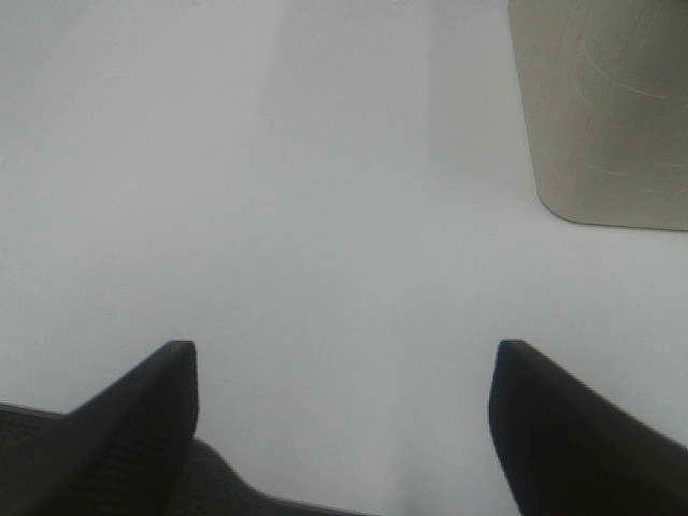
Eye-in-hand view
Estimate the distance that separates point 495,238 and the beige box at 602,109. 4.4 inches
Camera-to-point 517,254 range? 15.3 inches
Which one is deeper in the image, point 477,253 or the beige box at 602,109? point 477,253
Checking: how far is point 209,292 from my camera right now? 14.6 inches
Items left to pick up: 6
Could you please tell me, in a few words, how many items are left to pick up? 6 items left
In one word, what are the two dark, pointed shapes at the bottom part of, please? Gripper
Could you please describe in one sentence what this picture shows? A mostly empty, pale, smooth surface is seen from above, with part of a beige object at the upper right and two dark gripper fingers at the bottom.
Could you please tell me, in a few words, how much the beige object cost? The photo can't tell me that.
